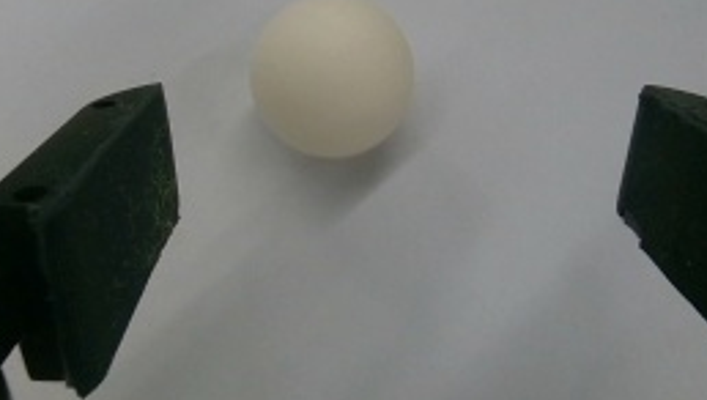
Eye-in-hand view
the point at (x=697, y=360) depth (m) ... 0.148
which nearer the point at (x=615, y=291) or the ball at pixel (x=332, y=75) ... ball at pixel (x=332, y=75)
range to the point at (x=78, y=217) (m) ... 0.074
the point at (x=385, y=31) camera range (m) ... 0.133
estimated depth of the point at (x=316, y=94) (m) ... 0.131
